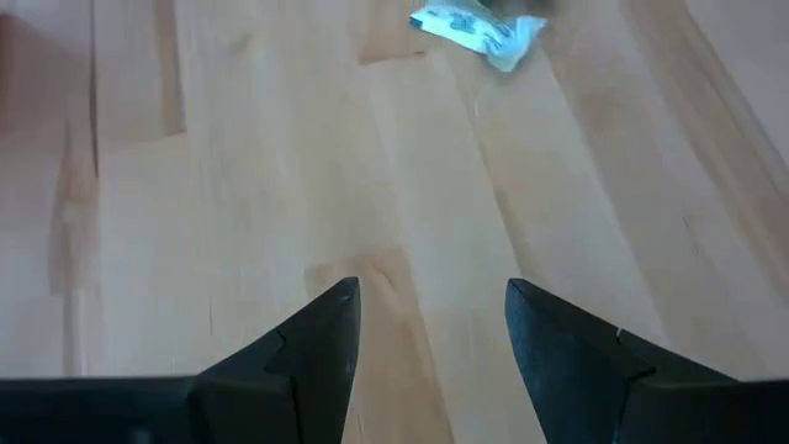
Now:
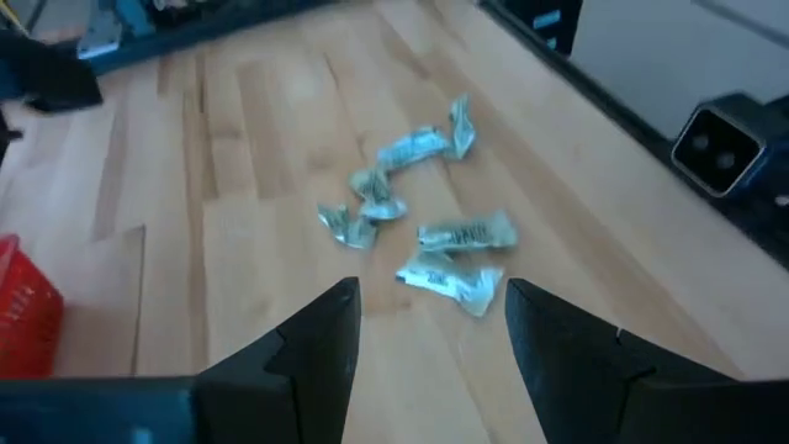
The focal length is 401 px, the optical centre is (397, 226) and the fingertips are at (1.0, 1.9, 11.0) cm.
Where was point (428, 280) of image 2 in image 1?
[451, 25]
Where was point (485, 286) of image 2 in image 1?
[518, 38]
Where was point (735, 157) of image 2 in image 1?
out of view
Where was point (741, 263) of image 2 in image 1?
out of view
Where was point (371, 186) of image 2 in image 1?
out of view
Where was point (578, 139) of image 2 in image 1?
out of view
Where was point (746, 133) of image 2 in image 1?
out of view
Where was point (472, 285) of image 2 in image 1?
[504, 34]
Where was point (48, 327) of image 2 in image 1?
out of view
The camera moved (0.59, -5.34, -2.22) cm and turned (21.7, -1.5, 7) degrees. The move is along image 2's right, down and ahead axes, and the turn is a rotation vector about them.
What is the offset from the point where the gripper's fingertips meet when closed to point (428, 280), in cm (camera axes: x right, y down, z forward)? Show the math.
Same point in image 1: (451, 25)
Lens distortion: small
Corrected for the turn = (451, 25) rotated by (-21.7, 1.5, -7) degrees = (442, 186)
Parallax in y = 186 - 280 = -94 px
Pixels from centre = 186 - 226 = -40 px
Depth = (focal length * move down - pixels from centre * move ahead) / parallax = (401 * (-5.34) - (-40) * (-2.22)) / (-94) = (-2141.34 - 88.8) / (-94) = -2230.14 / (-94) = 23.7 cm
Right of the camera = (x - centre x) * depth / focal length = (428 - 397) * 23.7 / 401 = 1.8 cm
Down from the camera = (y - centre y) * depth / focal length = (280 - 226) * 23.7 / 401 = 3.2 cm
Offset = (right, down, depth) - fingertips = (1.8, 3.2, 23.7) - (1.0, 1.9, 11.0) = (0.8, 1.3, 12.7) cm
Between the fingers? no
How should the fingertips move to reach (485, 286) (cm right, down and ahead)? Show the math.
Same point in image 1: (518, 38)
Lens distortion: small
Corrected for the turn = (518, 38) rotated by (-21.7, 1.5, -7) degrees = (504, 189)
Parallax in y = 189 - 286 = -97 px
Pixels from centre = 189 - 226 = -37 px
Depth = (focal length * move down - pixels from centre * move ahead) / parallax = (401 * (-5.34) - (-37) * (-2.22)) / (-97) = (-2141.34 - 82.14) / (-97) = -2223.48 / (-97) = 22.9 cm
Right of the camera = (x - centre x) * depth / focal length = (485 - 397) * 22.9 / 401 = 5.0 cm
Down from the camera = (y - centre y) * depth / focal length = (286 - 226) * 22.9 / 401 = 3.4 cm
Offset = (right, down, depth) - fingertips = (5.0, 3.4, 22.9) - (1.0, 1.9, 11.0) = (4.0, 1.5, 11.9) cm
Between the fingers? no
